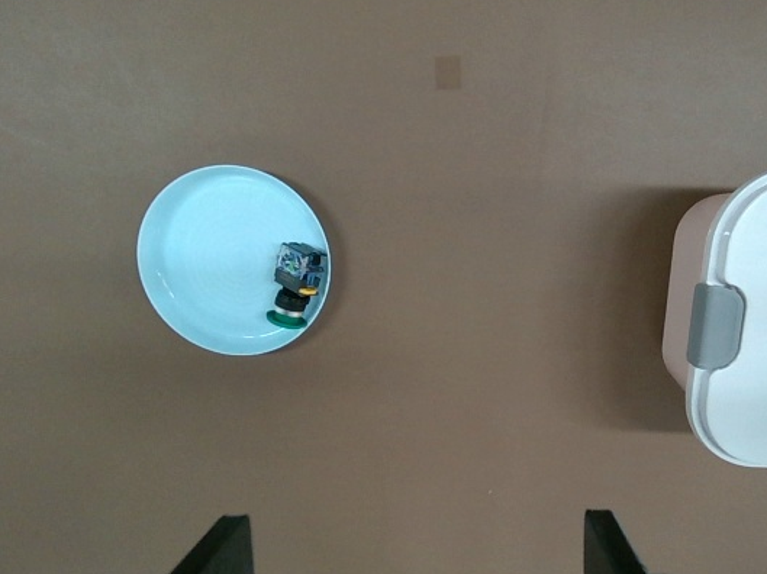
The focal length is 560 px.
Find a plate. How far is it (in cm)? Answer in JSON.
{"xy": [215, 229], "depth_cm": 54.7}
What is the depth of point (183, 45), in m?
0.509
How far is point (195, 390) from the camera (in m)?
0.585
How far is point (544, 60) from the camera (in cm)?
51.6
